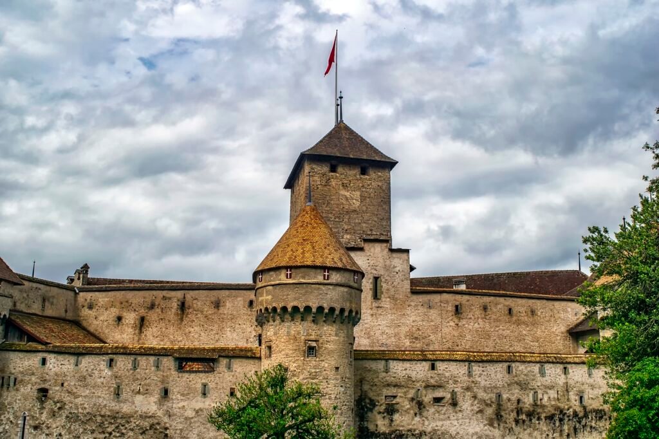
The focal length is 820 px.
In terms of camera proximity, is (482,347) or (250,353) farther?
(482,347)

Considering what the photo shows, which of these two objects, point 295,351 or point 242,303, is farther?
point 242,303

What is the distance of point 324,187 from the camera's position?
4609 centimetres

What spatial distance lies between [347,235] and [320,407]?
16.7 meters

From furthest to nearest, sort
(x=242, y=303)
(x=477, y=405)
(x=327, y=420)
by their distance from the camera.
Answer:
(x=242, y=303)
(x=477, y=405)
(x=327, y=420)

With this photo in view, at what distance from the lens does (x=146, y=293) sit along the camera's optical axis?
142ft

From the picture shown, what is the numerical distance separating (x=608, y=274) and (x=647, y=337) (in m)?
2.98

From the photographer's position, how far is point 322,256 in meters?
32.6

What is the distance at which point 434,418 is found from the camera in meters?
35.2

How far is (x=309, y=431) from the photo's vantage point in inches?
1160

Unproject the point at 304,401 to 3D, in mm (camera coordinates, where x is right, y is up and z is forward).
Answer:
(-898, -6615, 29625)

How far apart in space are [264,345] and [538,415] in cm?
1300

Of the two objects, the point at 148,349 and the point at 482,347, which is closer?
the point at 148,349

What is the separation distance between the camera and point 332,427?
3091cm

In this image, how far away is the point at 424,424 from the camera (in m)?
35.0

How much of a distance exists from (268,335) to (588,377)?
1548 centimetres

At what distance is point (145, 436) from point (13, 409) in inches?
219

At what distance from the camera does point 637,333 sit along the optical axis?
3044 cm

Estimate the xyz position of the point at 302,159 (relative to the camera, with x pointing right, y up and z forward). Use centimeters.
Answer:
(-157, 346, 4700)

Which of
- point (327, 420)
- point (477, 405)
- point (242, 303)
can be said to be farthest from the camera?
point (242, 303)

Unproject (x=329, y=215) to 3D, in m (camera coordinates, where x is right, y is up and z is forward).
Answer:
(0.02, 0.23, 45.53)

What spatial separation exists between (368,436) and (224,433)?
6.02 meters

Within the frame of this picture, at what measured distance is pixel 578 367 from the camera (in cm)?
3759
